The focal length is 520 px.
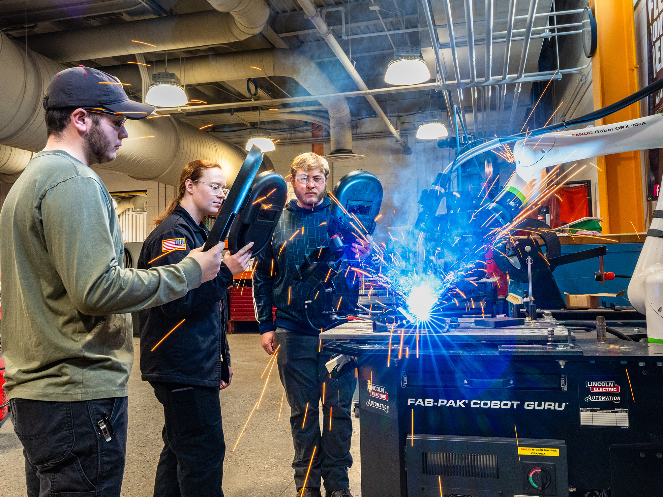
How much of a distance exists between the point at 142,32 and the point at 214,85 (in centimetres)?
311

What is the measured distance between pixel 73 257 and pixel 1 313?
256 millimetres

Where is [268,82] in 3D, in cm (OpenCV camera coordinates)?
(-109, -290, 900)

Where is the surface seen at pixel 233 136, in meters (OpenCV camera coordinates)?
(-2.15, -2.46, 11.36)

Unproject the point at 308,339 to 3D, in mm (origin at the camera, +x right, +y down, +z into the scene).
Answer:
(-101, 402, 2274)

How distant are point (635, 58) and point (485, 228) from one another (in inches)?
105

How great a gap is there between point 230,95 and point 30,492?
9.26 m

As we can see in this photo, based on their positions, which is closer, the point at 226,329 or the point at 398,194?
the point at 226,329

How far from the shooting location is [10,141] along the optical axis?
5.74m

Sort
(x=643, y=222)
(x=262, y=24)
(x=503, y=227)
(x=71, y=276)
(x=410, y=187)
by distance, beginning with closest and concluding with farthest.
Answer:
(x=71, y=276) → (x=503, y=227) → (x=643, y=222) → (x=262, y=24) → (x=410, y=187)

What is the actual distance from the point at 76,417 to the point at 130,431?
2.61m

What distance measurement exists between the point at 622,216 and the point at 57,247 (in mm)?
3683

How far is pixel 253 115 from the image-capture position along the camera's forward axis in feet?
32.6

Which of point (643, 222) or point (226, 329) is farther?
point (643, 222)

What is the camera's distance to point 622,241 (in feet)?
9.02

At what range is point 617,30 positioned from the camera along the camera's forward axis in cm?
366

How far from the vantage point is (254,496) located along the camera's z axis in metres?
2.46

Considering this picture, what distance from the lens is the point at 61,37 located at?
6321 millimetres

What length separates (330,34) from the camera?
5.66 meters

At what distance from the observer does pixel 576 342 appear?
4.74ft

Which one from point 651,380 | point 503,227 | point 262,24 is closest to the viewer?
point 651,380

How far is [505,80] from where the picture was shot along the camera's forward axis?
419 centimetres

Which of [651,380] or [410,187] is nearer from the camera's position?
[651,380]
